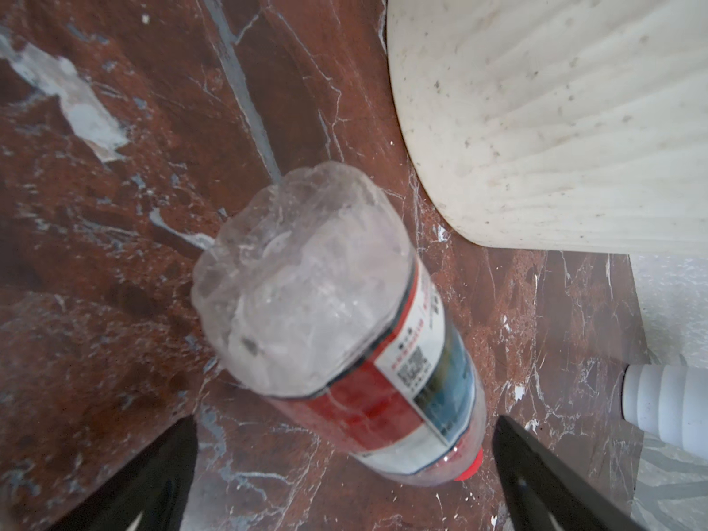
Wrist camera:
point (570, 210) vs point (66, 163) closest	Point (66, 163).
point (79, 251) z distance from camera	0.088 meters.
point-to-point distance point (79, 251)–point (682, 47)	0.185 meters.
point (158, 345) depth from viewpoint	0.102 meters.
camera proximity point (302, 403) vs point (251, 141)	Point (302, 403).
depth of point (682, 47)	0.087 meters.
